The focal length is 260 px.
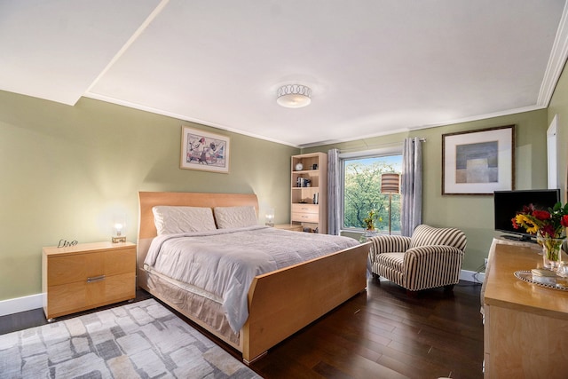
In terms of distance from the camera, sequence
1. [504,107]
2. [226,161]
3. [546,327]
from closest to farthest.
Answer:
[546,327]
[504,107]
[226,161]

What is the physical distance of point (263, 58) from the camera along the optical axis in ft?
7.59

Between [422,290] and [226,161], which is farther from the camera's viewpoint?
[226,161]

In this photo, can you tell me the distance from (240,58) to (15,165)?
2.60m

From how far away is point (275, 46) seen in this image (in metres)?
2.13

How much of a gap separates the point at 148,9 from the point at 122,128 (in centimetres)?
238

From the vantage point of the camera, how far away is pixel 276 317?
2.13 meters

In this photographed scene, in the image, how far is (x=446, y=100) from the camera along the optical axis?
328 centimetres

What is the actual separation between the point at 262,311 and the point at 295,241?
3.45 feet

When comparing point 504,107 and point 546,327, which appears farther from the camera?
point 504,107

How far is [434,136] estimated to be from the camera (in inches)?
170

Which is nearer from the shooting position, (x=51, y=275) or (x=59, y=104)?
(x=51, y=275)

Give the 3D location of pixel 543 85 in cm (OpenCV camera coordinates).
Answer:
(276, -110, 280)

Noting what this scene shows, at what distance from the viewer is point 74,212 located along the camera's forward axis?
3.11 metres

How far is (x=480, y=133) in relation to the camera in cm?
387

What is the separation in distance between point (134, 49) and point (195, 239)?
196 centimetres

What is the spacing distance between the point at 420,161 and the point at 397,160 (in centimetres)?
72

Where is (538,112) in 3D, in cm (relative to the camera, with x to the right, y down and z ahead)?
(334, -101, 346)

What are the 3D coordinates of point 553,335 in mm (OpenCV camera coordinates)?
(1016, 553, 995)

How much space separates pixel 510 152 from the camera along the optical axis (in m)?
3.62

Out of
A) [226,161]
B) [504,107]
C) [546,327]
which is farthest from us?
[226,161]

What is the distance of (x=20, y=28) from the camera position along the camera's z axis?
1694 millimetres

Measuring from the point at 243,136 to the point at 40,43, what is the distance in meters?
3.27
